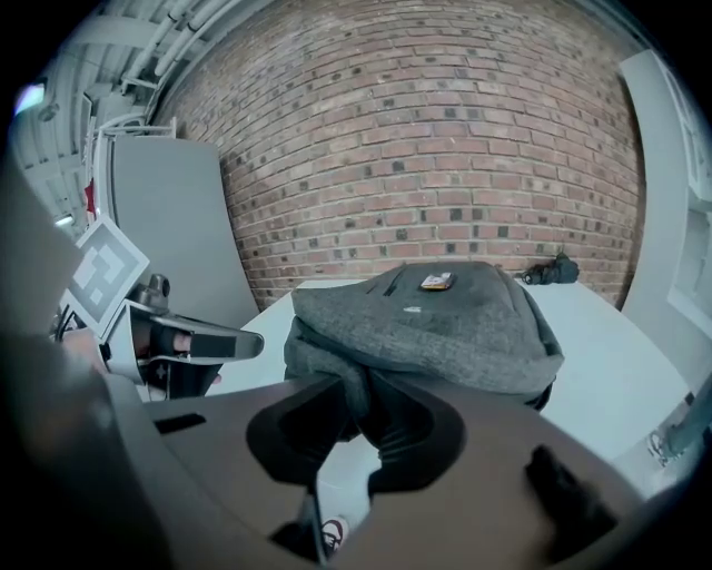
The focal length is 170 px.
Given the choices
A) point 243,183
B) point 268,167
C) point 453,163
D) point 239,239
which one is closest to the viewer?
point 453,163

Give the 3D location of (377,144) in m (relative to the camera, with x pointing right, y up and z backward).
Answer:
(0.061, 0.483, -0.474)

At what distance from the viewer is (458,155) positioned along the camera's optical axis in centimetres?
42.1

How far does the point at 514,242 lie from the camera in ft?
1.57

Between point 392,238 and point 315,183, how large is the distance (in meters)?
0.37

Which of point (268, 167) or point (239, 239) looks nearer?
point (268, 167)

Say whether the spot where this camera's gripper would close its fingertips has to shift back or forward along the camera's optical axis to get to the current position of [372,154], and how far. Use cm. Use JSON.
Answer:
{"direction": "forward", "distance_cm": 38.4}

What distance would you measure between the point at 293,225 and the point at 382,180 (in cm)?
41.0

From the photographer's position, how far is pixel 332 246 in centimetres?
67.7

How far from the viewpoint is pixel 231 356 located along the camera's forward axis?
0.12m

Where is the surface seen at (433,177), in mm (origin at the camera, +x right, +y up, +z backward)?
(244, 359, -476)

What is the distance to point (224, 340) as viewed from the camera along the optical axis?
0.389 feet

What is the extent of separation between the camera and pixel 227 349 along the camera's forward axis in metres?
0.12

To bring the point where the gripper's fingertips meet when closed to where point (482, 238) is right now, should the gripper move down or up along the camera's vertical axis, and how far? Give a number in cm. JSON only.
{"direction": "up", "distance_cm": 22.0}

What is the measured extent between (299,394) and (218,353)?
0.334ft

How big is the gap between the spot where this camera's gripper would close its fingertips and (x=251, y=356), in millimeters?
109

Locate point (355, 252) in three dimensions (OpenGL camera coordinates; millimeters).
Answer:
(-17, 134, -661)

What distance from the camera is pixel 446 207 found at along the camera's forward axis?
50.5cm

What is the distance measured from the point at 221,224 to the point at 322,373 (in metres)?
0.90

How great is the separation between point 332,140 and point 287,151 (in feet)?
0.65

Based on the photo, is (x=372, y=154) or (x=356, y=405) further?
(x=372, y=154)

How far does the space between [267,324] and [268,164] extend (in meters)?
0.67

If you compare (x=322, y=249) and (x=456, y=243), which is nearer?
(x=456, y=243)

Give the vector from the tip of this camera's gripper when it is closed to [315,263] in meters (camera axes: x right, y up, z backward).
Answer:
(-0.190, 0.153, -0.623)

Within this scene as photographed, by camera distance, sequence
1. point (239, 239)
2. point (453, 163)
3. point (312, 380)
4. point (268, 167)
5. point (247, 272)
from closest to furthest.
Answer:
point (312, 380) → point (453, 163) → point (268, 167) → point (239, 239) → point (247, 272)

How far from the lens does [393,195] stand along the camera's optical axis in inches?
21.08

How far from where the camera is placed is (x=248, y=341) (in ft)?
0.47
